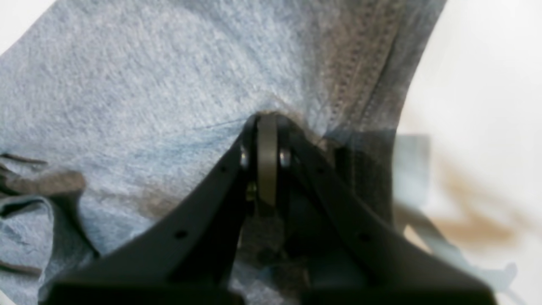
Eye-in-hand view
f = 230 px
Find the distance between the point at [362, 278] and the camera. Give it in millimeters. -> It's roughly 52mm from the lens.
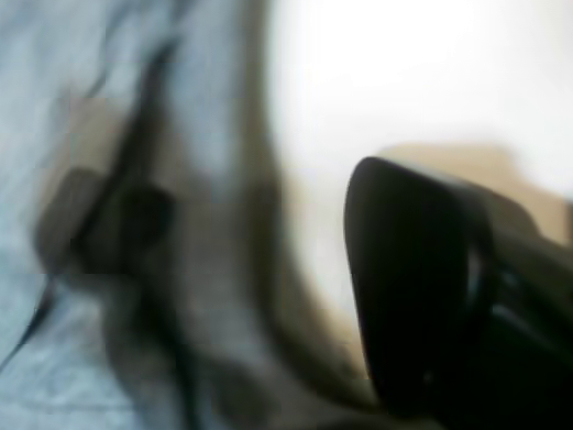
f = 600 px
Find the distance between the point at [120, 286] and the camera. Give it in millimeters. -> It's roughly 142mm from the lens.
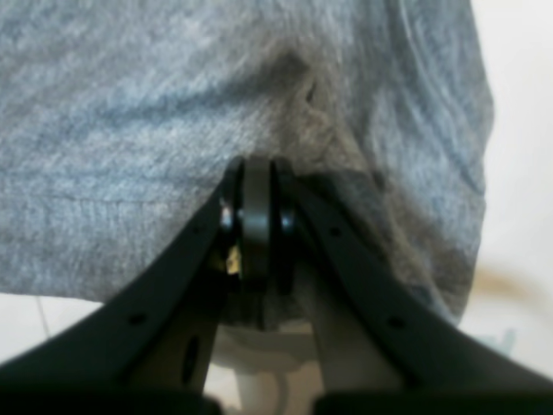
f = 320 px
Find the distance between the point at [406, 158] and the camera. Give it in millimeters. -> It's roughly 104mm from the lens.
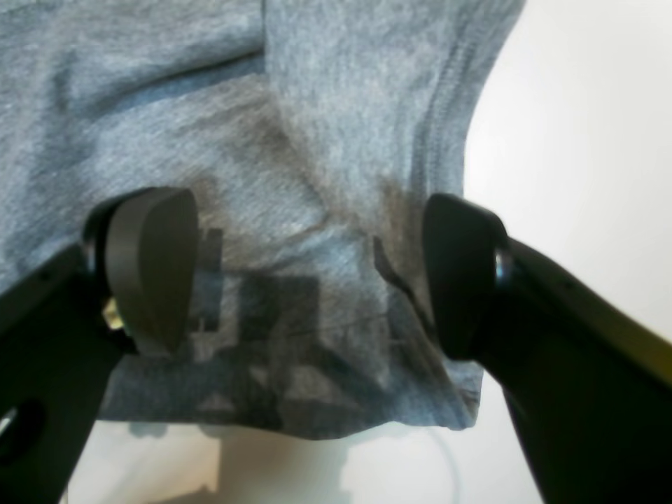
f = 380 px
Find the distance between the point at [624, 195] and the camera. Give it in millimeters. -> It's roughly 220mm from the lens.
